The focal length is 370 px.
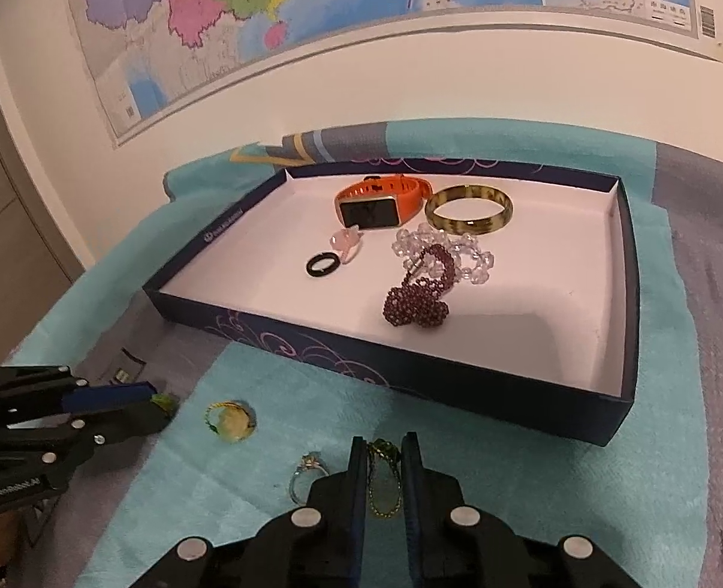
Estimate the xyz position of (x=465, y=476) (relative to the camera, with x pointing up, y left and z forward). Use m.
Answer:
(-0.065, -0.038, 0.117)

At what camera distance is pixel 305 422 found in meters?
0.15

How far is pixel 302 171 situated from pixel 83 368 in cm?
27.2

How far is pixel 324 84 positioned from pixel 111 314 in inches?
12.78

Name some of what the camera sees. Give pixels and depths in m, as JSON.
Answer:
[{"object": "green stone", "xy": [383, 479], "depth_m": 0.116}]

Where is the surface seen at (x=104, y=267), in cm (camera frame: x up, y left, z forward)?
(5.2, 35.2, 41.7)

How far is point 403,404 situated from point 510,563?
9.7cm

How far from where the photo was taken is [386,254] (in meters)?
0.23

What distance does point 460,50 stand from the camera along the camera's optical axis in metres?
0.28

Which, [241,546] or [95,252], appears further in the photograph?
[95,252]

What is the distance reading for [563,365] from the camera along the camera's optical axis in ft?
0.46

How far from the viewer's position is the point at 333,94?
36.8 centimetres

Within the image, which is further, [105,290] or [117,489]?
[105,290]

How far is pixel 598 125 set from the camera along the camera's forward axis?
250mm

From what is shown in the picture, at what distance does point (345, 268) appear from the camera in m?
0.23

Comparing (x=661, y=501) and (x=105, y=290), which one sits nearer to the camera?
(x=661, y=501)

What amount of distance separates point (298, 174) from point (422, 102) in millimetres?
141

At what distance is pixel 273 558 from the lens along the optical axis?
0.187 ft
